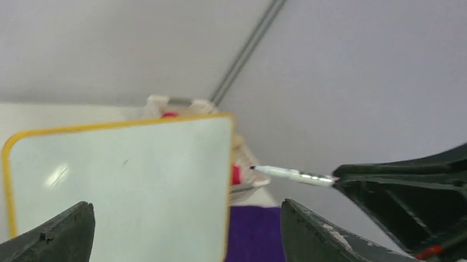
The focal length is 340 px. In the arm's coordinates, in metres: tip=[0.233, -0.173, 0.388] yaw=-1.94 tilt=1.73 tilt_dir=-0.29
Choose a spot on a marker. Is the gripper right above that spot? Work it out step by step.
Marker: pixel (308, 178)
Spot straight below the gripper: below the image
Offset right in the image ≈ 0.123 m
Offset up in the image ≈ 0.101 m
Image right, in the arm's axes = (cos(yaw), sin(yaw)) = (cos(-1.94), sin(-1.94)) = (-0.361, -0.933)
Image up, in the arm's axes = (-sin(yaw), cos(yaw)) = (0.933, -0.361)
Move = offset right × image right + offset up × image up = 0.123 × (-0.361, -0.933) + 0.101 × (0.933, -0.361) = (0.050, -0.151) m
New position = tip + move = (0.233, -0.173) + (0.050, -0.151) = (0.283, -0.324) m
Length of the move = √(0.050² + (-0.151)²) = 0.159 m
Lined up (within 0.02 m)? 0.159 ≥ 0.02, so no
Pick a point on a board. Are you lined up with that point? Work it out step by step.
Board: pixel (147, 168)
Spot straight below the gripper: below the image
Offset right in the image ≈ 0.031 m
Offset up in the image ≈ 0.230 m
Image right, in the arm's axes = (cos(yaw), sin(yaw)) = (cos(-1.94), sin(-1.94)) = (-0.361, -0.933)
Image up, in the arm's axes = (-sin(yaw), cos(yaw)) = (0.933, -0.361)
Move = offset right × image right + offset up × image up = 0.031 × (-0.361, -0.933) + 0.230 × (0.933, -0.361) = (0.203, -0.112) m
New position = tip + move = (0.233, -0.173) + (0.203, -0.112) = (0.436, -0.285) m
Length of the move = √(0.203² + (-0.112)²) = 0.232 m
Lined up (within 0.02 m)? 0.232 ≥ 0.02, so no
